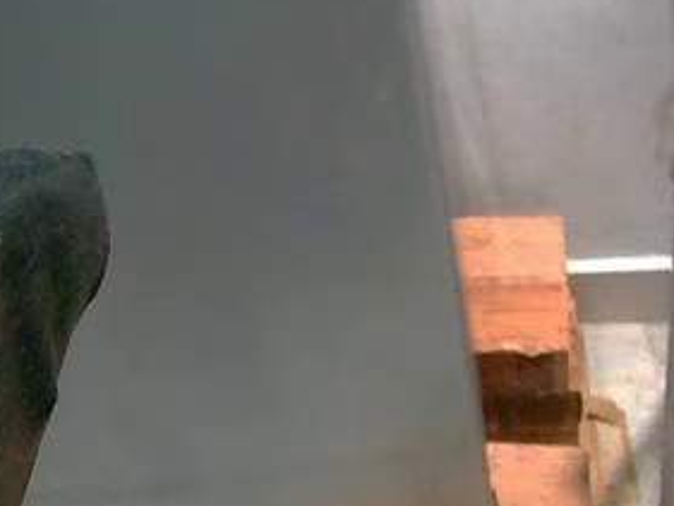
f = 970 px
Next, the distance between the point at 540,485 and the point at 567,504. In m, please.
0.025 m
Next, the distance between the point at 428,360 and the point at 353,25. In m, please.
0.246 m
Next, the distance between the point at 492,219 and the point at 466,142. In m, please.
0.087 m
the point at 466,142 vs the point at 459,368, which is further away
The point at 466,142
